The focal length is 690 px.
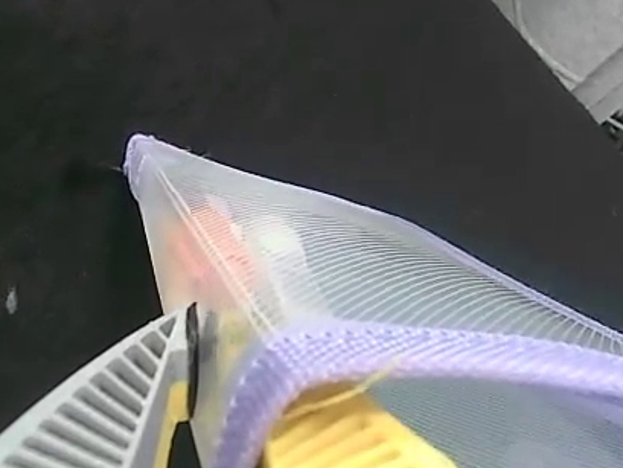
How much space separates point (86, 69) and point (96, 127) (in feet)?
0.09

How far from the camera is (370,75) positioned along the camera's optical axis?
1.223 feet

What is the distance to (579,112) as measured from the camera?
448 millimetres

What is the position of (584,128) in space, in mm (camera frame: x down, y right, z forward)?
(-66, 171, 445)

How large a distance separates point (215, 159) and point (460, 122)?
0.507 feet

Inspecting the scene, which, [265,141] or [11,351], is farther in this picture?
[265,141]

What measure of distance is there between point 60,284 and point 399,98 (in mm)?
206

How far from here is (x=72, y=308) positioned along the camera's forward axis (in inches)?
10.58

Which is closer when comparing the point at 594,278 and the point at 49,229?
the point at 49,229

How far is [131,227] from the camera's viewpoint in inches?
11.34

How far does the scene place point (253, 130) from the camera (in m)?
0.33

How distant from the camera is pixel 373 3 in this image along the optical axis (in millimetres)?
387

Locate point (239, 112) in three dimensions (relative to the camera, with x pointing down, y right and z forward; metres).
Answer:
(-0.058, -0.034, 0.328)

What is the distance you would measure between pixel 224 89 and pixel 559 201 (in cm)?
21.4

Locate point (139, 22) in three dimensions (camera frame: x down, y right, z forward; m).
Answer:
(-0.098, -0.079, 0.313)

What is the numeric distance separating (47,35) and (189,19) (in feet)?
0.23

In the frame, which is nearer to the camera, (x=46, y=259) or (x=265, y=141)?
(x=46, y=259)

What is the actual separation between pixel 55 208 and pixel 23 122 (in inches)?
1.49

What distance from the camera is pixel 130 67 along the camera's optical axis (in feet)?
1.00

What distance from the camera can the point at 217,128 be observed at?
1.048 ft

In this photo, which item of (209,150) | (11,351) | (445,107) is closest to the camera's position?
(11,351)

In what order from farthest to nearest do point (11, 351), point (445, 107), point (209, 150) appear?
point (445, 107), point (209, 150), point (11, 351)

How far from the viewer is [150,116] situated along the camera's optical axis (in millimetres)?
305
